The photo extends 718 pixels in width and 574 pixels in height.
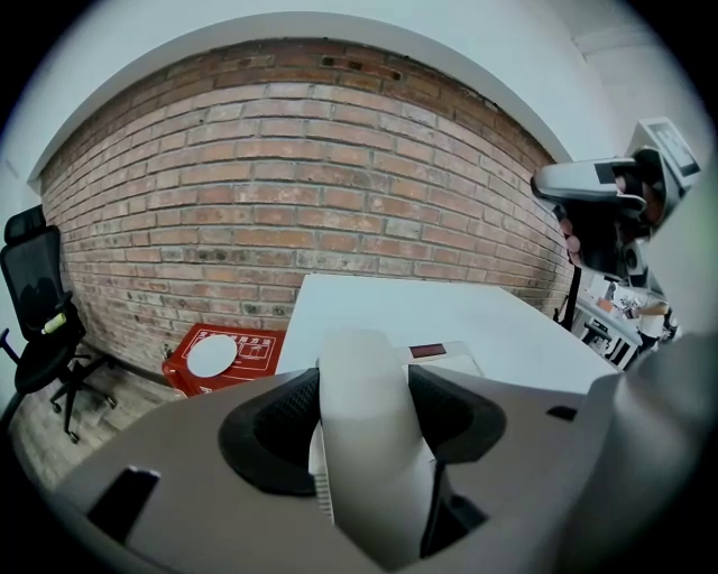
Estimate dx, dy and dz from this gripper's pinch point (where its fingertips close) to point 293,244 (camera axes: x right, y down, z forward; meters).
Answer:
(-0.195, -0.168, 0.332)

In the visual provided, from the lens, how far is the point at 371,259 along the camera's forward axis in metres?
0.50

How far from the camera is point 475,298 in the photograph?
19.00 inches

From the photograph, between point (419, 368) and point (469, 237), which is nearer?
point (419, 368)

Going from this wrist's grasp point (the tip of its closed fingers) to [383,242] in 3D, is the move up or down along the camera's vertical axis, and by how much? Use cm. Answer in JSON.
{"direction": "up", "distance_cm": 18.2}

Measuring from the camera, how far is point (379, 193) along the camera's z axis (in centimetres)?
42.8

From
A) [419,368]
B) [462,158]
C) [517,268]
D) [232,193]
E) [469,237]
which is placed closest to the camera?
[419,368]

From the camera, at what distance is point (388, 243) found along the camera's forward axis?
0.49 metres

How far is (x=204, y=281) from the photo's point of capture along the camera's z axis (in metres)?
0.42

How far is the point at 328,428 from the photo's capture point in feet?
0.22

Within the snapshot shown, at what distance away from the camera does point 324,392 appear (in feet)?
0.25

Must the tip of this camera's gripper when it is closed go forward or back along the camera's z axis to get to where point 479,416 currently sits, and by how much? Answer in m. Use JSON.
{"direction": "back", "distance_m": 0.070}

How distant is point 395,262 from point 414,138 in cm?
37.4

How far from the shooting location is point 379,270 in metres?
0.52

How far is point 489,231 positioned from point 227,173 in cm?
86.4

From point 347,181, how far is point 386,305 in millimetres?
333

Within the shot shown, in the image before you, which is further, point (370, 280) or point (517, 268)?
point (517, 268)

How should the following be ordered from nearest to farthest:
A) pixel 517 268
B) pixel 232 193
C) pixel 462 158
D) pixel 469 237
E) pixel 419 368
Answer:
pixel 419 368 → pixel 232 193 → pixel 462 158 → pixel 469 237 → pixel 517 268

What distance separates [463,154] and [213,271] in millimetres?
858

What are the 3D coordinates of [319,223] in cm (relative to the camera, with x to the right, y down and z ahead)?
(-11.3, -16.9, 43.3)

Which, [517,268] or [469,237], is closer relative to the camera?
[469,237]

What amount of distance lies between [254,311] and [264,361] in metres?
0.17

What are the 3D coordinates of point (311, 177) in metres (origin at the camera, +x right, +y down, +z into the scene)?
(-0.128, -0.278, 0.381)

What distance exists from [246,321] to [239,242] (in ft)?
0.86

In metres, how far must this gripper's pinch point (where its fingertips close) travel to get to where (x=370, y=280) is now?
0.40

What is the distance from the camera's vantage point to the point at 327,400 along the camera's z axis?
74 millimetres

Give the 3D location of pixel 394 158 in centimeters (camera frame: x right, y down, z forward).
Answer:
(9.0, -34.8, 39.3)
